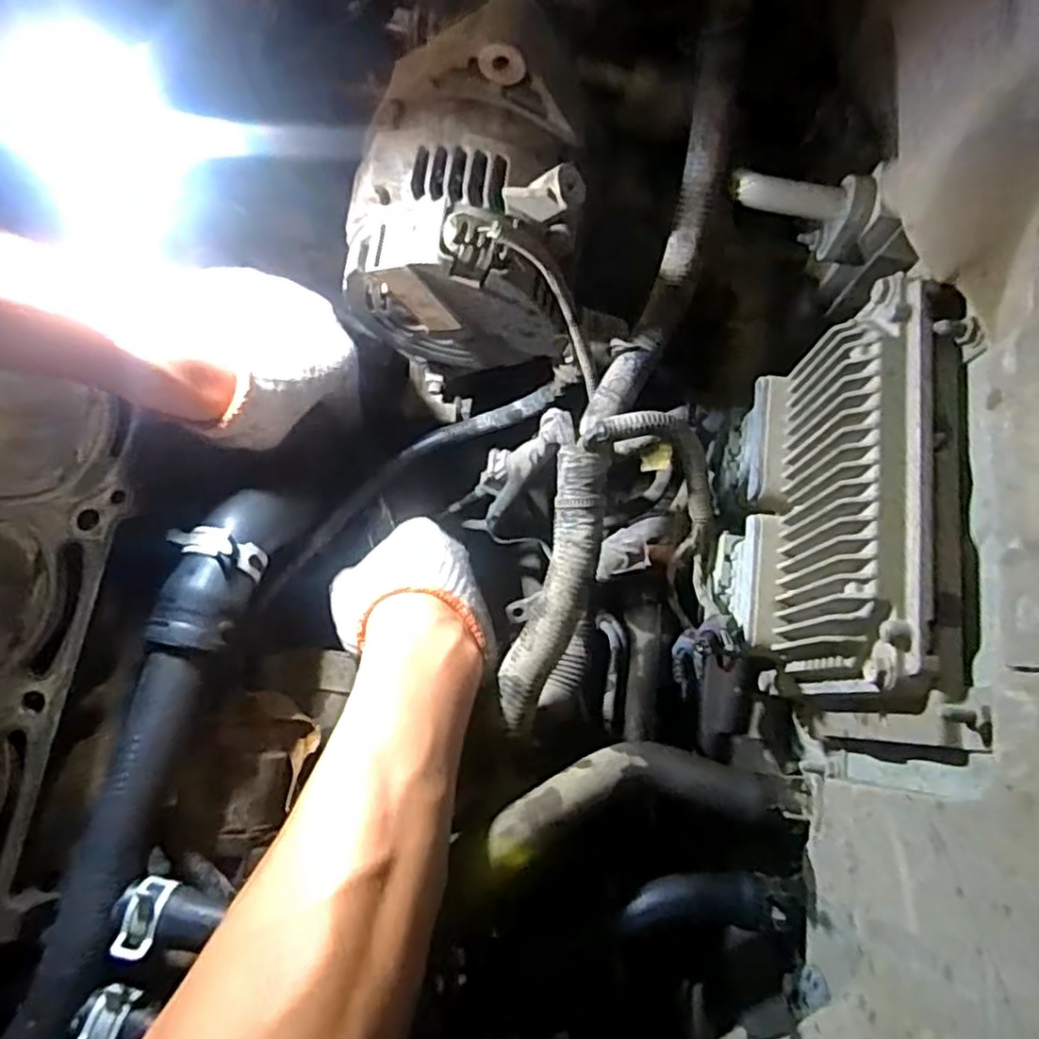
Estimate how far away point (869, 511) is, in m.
0.303
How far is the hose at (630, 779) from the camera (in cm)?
36.2
